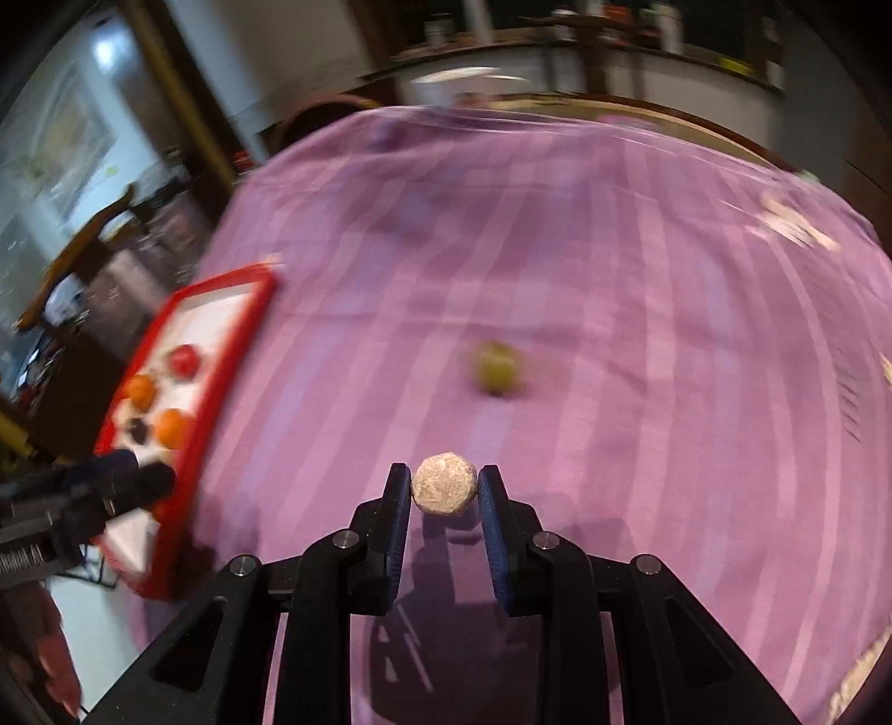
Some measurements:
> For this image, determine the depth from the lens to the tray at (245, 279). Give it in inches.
11.6
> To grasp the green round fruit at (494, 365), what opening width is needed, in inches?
0.9
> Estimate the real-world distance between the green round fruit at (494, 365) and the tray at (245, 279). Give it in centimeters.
27.5
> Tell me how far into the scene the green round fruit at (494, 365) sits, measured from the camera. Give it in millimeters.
166
